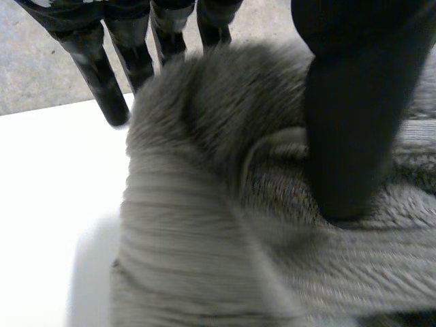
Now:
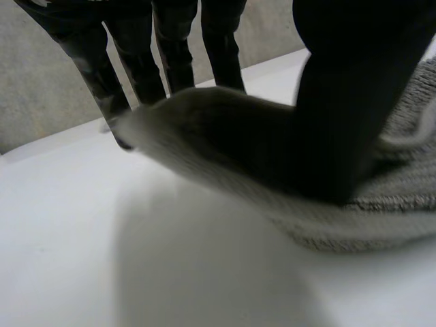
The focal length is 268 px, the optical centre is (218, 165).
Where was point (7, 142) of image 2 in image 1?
out of view
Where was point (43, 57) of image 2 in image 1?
out of view
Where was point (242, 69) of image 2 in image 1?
hidden
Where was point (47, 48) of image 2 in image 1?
out of view
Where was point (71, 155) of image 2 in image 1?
out of view
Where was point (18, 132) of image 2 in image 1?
out of view
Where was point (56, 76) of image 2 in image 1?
out of view
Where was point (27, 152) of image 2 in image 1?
out of view
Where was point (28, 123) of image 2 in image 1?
out of view
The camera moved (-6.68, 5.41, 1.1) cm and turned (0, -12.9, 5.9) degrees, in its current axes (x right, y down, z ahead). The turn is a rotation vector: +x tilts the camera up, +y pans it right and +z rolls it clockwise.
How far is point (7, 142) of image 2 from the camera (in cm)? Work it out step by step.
In image 1: out of view, so can't triangulate
Estimated depth ≈ 55.3 cm
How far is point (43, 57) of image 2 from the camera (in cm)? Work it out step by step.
In image 1: out of view, so can't triangulate
Estimated depth ≈ 51.4 cm
